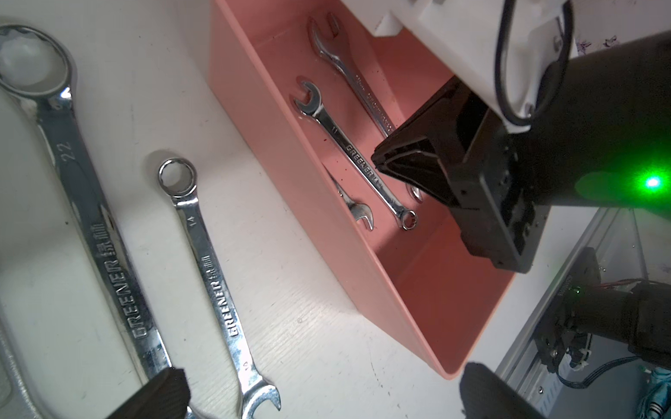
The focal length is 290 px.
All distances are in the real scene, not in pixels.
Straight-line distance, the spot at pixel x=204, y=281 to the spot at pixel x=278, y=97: 115 mm.
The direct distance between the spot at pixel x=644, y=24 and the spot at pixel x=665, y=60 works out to 605 mm.
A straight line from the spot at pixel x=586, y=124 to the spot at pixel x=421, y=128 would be 65 mm long.
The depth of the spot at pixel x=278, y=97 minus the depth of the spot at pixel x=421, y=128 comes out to -27 mm.
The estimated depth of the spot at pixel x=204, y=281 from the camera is 176 mm.
